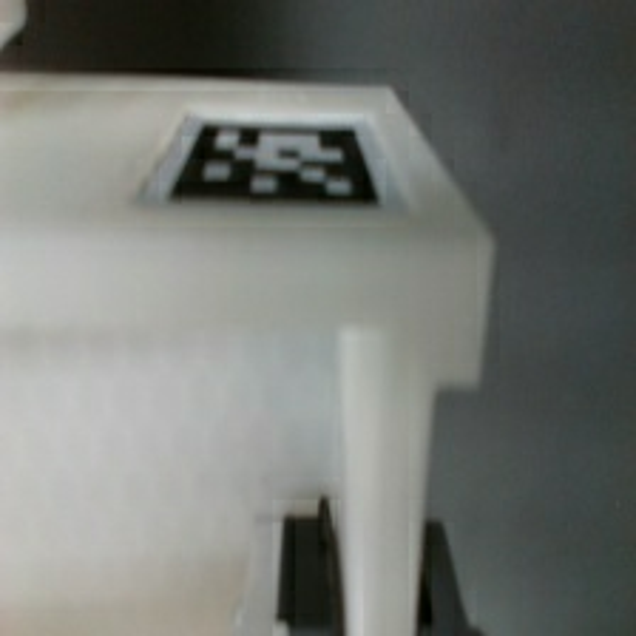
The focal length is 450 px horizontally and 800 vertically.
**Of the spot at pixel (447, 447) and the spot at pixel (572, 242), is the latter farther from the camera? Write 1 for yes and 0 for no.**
0

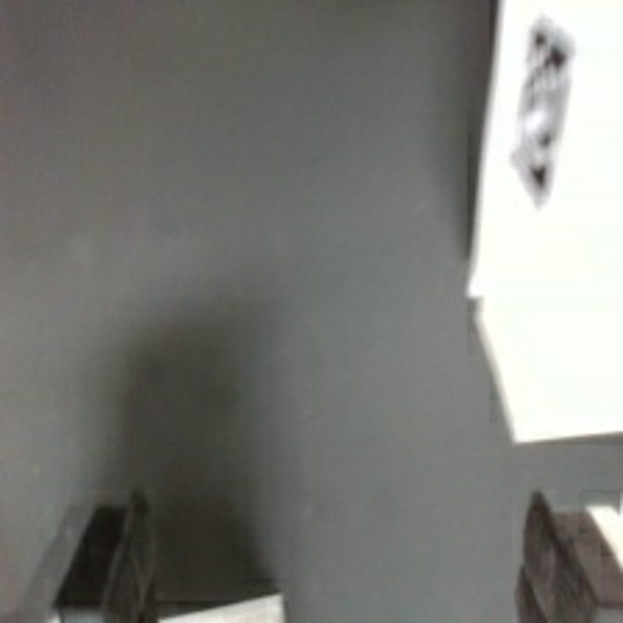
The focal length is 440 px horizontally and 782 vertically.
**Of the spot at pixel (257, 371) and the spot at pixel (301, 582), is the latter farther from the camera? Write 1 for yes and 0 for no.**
1

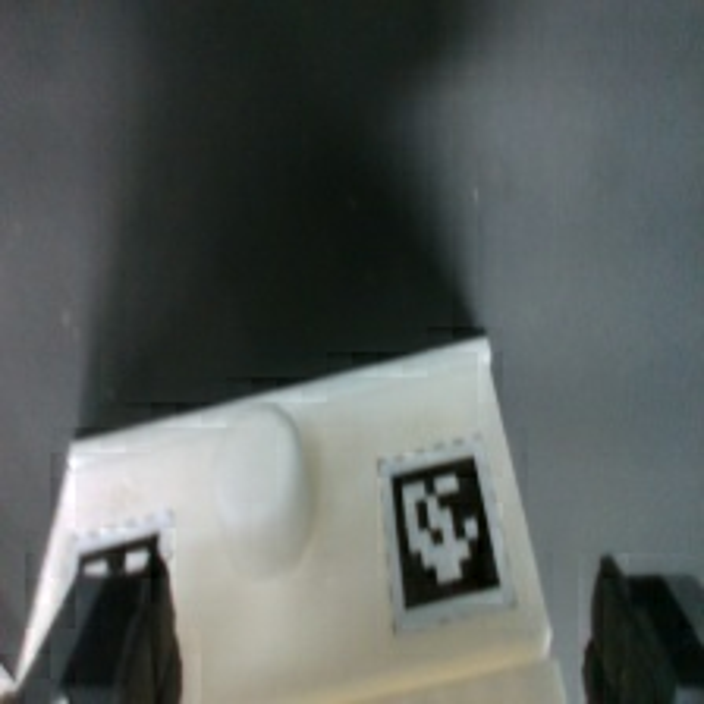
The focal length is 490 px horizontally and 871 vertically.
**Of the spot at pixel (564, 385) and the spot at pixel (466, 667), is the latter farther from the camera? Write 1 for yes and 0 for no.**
0

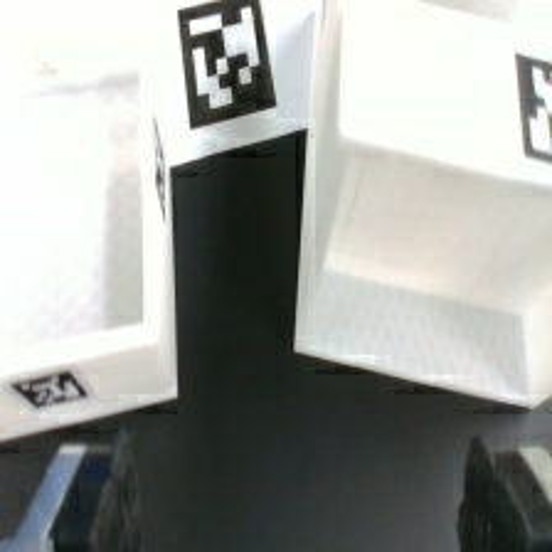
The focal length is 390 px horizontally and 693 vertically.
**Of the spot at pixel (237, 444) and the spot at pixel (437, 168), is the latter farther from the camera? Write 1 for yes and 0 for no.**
0

